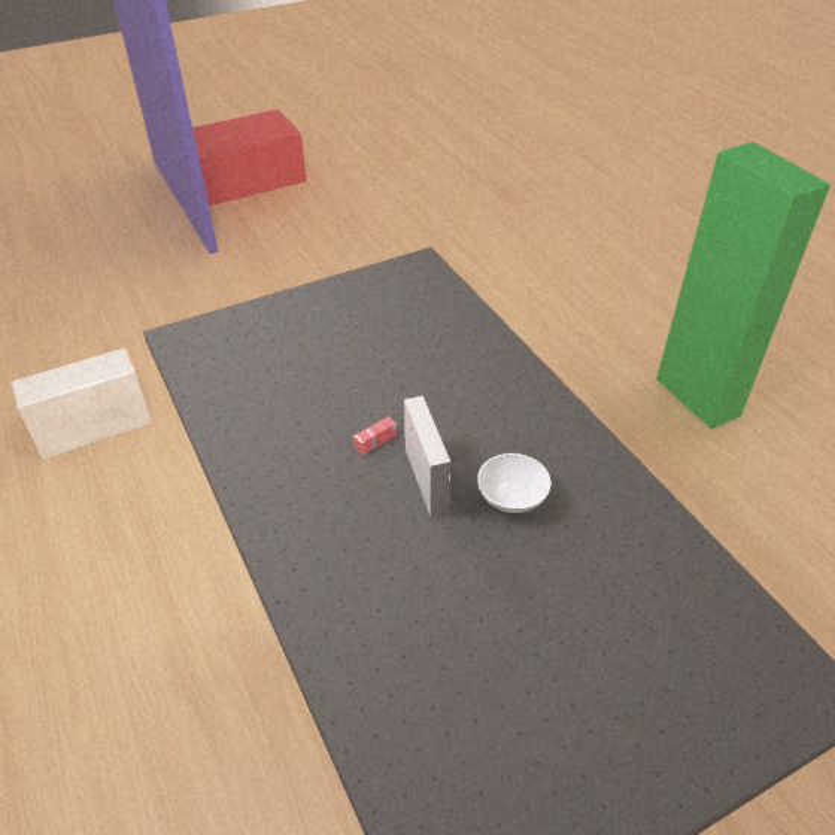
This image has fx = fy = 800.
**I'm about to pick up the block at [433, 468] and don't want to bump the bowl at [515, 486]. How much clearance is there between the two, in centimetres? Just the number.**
4.4

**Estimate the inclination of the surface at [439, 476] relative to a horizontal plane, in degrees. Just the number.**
90

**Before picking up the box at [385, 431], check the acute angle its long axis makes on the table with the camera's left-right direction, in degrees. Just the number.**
39

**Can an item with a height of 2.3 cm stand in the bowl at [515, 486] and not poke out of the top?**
yes

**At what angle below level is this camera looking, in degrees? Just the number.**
45

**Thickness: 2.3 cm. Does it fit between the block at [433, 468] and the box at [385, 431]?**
yes

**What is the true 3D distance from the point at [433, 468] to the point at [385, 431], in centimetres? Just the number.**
17.9

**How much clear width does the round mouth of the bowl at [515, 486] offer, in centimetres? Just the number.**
9.9

